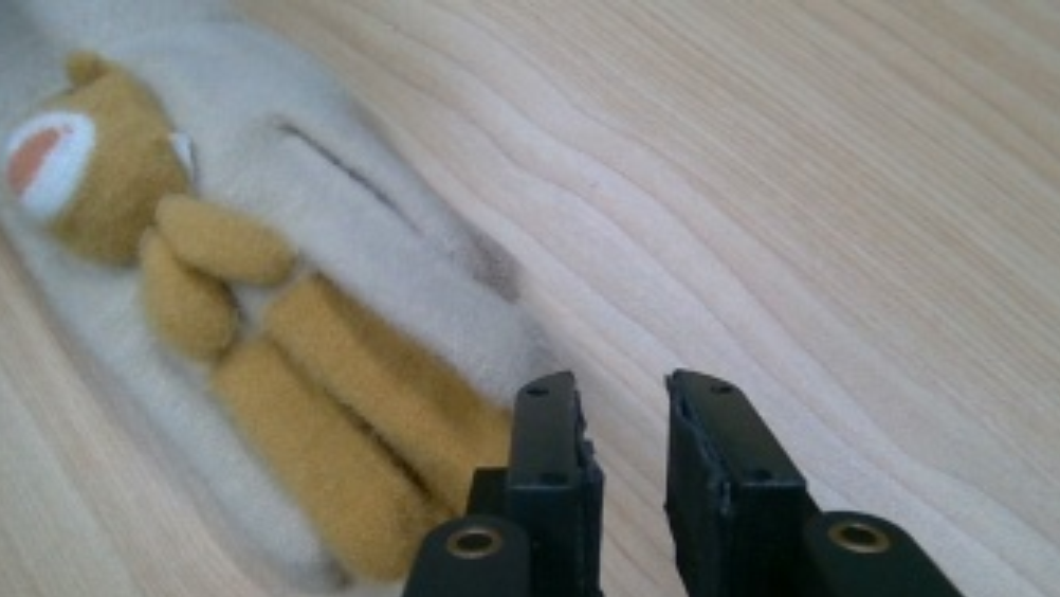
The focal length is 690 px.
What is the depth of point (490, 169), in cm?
20.3
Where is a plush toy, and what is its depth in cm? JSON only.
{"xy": [268, 277], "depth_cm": 14.9}
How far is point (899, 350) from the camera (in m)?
0.18
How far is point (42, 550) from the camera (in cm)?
16.6
